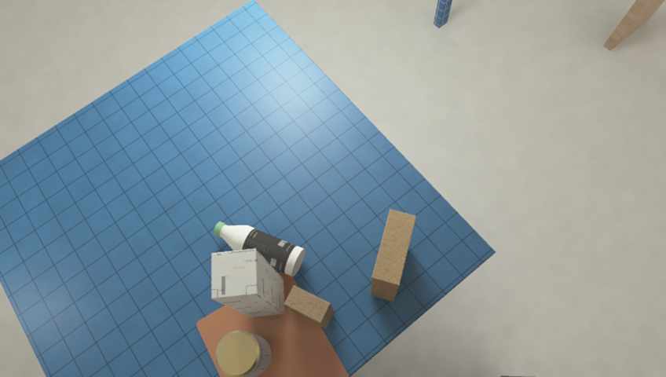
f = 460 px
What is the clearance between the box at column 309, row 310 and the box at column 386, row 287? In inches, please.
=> 3.0 inches
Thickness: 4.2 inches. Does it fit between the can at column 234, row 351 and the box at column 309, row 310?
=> nope
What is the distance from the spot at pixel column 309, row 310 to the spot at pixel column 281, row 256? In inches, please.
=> 5.2 inches
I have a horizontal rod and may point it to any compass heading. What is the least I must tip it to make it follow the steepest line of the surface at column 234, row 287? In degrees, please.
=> 0 deg
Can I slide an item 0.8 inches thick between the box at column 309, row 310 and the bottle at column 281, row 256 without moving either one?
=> yep
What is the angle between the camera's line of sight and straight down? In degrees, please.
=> 22 deg
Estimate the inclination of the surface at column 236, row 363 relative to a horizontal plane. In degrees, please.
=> 0 deg
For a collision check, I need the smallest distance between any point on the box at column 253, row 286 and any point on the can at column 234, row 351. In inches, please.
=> 1.3 inches
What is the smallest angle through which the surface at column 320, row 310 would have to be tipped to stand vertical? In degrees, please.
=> 90 deg
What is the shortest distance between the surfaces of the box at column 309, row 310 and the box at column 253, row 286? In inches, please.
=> 0.6 inches
